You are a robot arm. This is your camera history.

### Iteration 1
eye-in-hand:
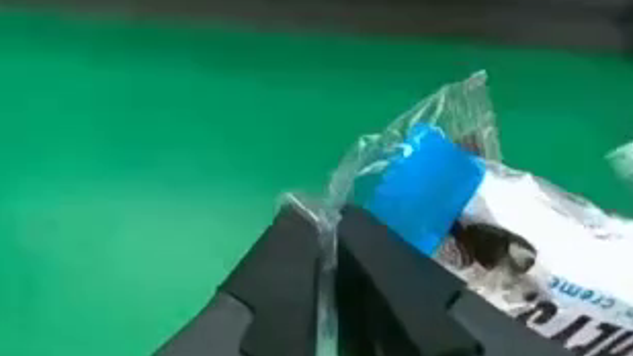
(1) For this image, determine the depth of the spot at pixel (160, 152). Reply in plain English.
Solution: The camera depth at the spot at pixel (160, 152) is 25.7 cm.
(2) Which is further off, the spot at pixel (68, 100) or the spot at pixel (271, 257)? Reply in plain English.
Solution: Given the spot at pixel (68, 100) and the spot at pixel (271, 257), the farther one from the lens is the spot at pixel (68, 100).
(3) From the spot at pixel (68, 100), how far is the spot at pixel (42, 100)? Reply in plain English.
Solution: The segment joining the spot at pixel (68, 100) and the spot at pixel (42, 100) has a length of 1.3 cm.
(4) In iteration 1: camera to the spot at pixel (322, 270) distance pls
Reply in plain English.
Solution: The distance from the camera to the spot at pixel (322, 270) is 9.1 cm.

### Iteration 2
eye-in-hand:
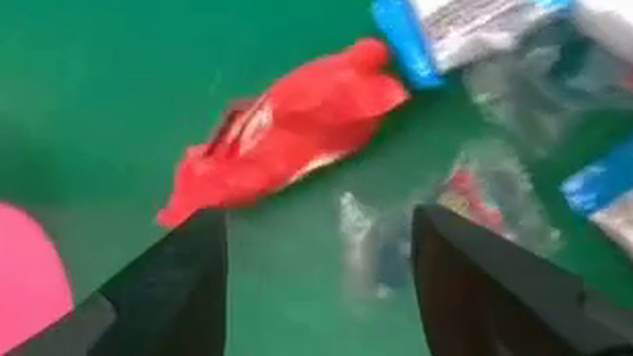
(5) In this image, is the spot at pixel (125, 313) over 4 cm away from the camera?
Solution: yes

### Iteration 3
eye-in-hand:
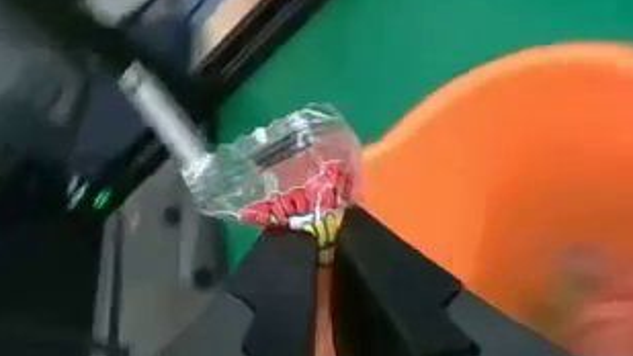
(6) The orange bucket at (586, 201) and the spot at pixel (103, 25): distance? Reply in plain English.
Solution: Measured in 3D, the distance from the orange bucket at (586, 201) to the spot at pixel (103, 25) is 49.3 cm.
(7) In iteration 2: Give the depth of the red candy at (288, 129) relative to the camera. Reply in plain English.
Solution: From the lens, the red candy at (288, 129) is about 19.8 cm away.

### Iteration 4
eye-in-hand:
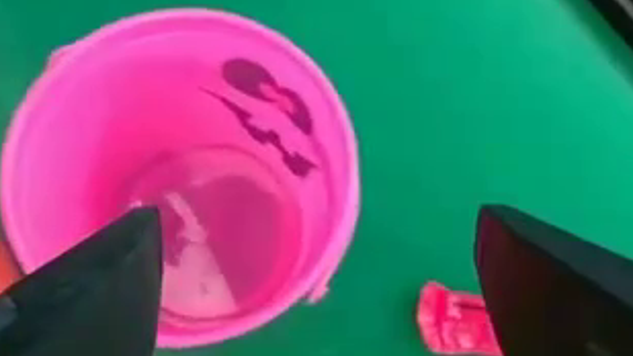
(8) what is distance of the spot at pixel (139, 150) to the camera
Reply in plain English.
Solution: The range from the camera to the spot at pixel (139, 150) is 36.9 cm.
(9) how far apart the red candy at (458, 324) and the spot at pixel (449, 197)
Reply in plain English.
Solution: distance from the red candy at (458, 324) to the spot at pixel (449, 197) is roughly 7.5 cm

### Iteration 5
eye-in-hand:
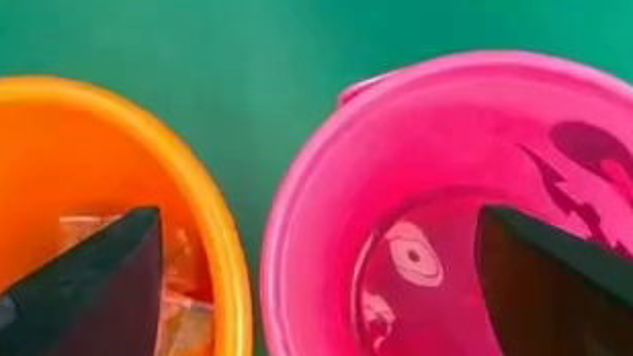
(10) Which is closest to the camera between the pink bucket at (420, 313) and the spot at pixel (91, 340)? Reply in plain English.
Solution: Between the pink bucket at (420, 313) and the spot at pixel (91, 340), the one that comes first in depth is the spot at pixel (91, 340).

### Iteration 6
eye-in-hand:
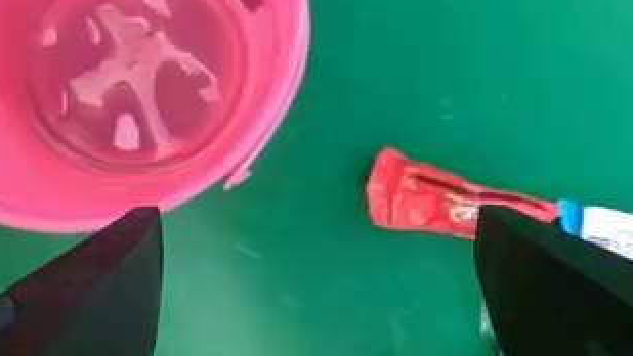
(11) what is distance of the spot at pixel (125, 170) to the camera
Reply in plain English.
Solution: By my estimate, the spot at pixel (125, 170) is 31.0 cm from the camera.
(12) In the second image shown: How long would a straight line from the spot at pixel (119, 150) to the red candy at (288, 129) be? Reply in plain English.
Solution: The Euclidean distance from the spot at pixel (119, 150) to the red candy at (288, 129) measures 8.7 cm.
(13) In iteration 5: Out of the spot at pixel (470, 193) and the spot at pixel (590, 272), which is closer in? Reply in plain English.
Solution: Weighing the spot at pixel (470, 193) against the spot at pixel (590, 272) for camera distance, the nearer is the spot at pixel (590, 272).
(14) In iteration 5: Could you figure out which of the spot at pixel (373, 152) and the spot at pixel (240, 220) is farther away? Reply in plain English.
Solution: When the spot at pixel (373, 152) and the spot at pixel (240, 220) are compared by camera distance, the farther is the spot at pixel (240, 220).
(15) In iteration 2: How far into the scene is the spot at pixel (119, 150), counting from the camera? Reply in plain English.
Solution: By my estimate, the spot at pixel (119, 150) is 25.3 cm from the camera.
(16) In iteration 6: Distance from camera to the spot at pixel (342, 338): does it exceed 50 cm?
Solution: no
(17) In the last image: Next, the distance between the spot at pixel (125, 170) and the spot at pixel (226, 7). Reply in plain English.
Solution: The distance separating the spot at pixel (125, 170) and the spot at pixel (226, 7) is roughly 9.2 cm.
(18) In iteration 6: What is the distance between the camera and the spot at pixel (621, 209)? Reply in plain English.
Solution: Seen from the camera, the spot at pixel (621, 209) lies at a depth of 33.2 cm.
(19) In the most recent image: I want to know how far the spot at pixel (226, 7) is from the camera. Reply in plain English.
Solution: Measured from the camera, the spot at pixel (226, 7) is 31.3 cm away.
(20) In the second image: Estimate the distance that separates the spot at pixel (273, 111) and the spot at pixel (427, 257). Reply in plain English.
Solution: Taking depth into account, the spot at pixel (273, 111) and the spot at pixel (427, 257) are 10.6 cm apart.
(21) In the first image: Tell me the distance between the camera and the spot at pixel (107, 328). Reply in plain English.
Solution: The picture puts the spot at pixel (107, 328) at a depth of 26.6 cm.
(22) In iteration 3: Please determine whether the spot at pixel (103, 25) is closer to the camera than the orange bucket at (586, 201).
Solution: no
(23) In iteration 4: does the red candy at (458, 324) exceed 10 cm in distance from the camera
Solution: yes
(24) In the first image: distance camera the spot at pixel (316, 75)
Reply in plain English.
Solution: The spot at pixel (316, 75) has a depth from the camera of 24.1 cm.
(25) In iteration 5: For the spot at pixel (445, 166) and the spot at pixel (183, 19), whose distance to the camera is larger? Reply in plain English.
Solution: Measured from the camera, the farther of the spot at pixel (445, 166) and the spot at pixel (183, 19) is the spot at pixel (183, 19).
